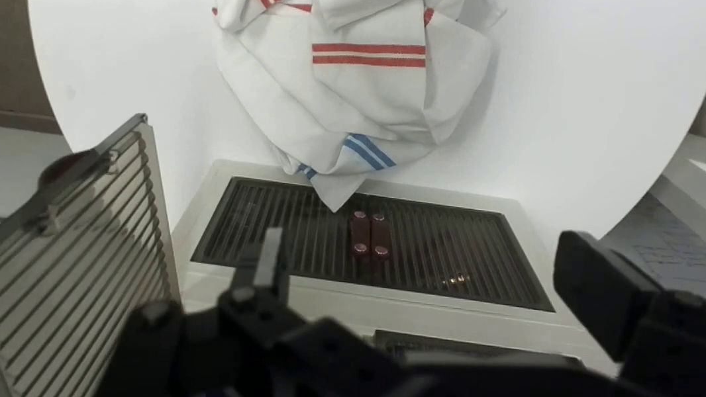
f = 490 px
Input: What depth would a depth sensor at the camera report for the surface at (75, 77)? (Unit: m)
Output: 0.683m
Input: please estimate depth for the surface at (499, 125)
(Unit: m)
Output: 0.725m
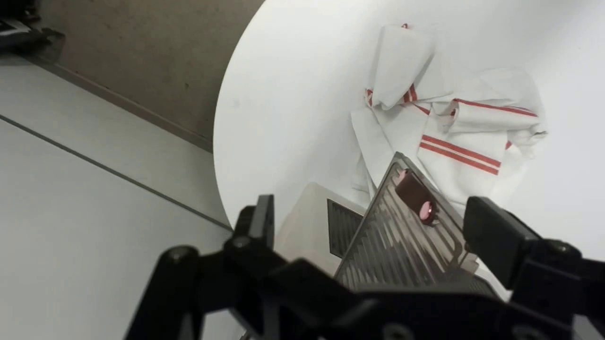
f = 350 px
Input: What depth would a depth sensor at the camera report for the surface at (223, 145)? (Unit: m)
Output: 0.741m
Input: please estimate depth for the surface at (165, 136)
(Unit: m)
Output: 1.427m
